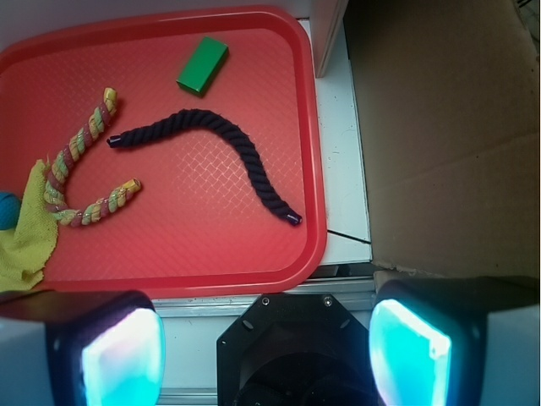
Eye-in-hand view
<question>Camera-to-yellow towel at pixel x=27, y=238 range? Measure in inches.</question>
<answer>11.2 inches</answer>
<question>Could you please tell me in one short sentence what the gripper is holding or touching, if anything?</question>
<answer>The gripper does not appear to be holding or touching anything.</answer>
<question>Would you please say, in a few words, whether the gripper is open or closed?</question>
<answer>It is open.</answer>
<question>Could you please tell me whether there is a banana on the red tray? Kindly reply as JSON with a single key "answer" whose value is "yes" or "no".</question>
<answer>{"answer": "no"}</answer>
